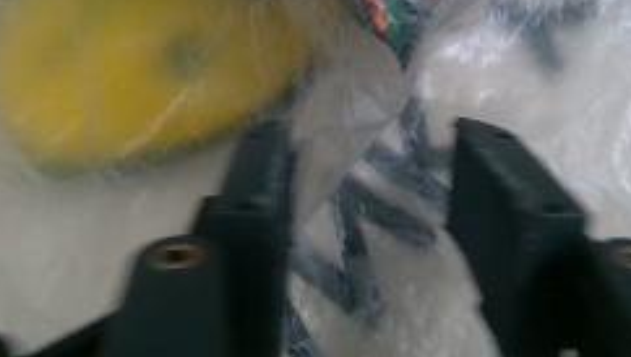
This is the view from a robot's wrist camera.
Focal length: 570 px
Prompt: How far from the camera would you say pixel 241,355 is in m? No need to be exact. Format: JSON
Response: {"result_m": 0.08}

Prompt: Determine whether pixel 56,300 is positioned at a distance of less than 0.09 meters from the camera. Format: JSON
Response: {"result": false}

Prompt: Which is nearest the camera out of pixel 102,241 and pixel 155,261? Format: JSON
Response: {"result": "pixel 155,261"}

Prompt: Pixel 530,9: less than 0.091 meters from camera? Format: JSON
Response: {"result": false}

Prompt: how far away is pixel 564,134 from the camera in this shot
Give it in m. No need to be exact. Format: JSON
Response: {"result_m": 0.12}

